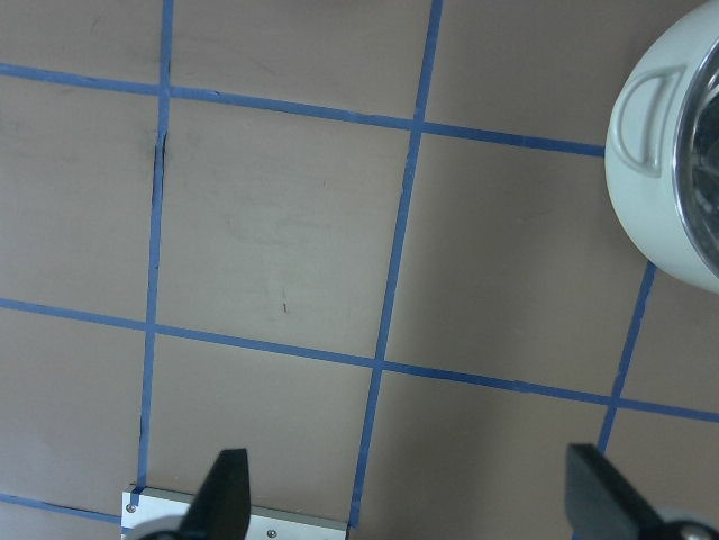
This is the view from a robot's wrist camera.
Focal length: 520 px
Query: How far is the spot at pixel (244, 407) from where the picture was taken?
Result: I'd estimate 0.549 m.
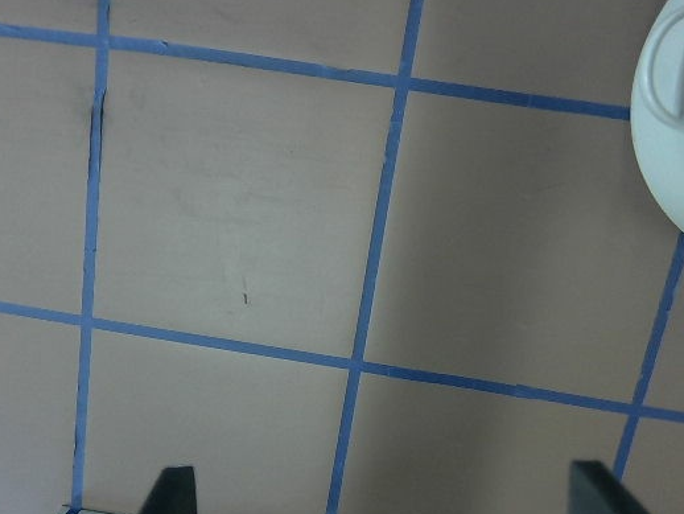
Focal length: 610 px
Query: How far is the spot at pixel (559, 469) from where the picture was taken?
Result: I'd estimate 0.534 m.
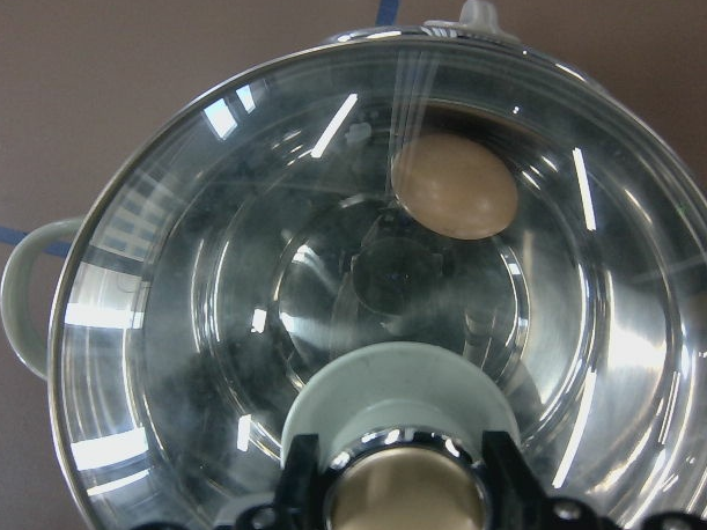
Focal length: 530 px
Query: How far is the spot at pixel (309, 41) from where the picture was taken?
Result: I'd estimate 0.290 m.
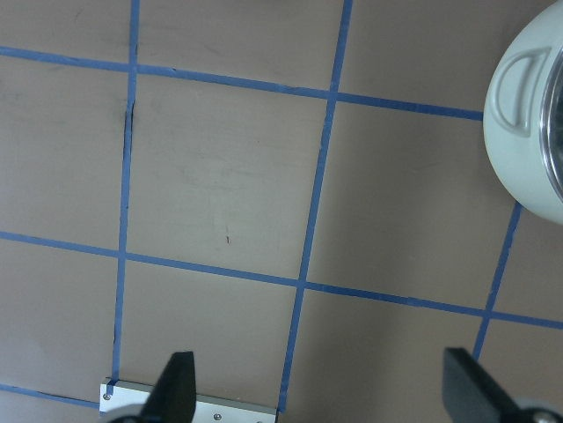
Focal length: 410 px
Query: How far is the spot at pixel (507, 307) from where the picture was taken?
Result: I'd estimate 0.511 m.
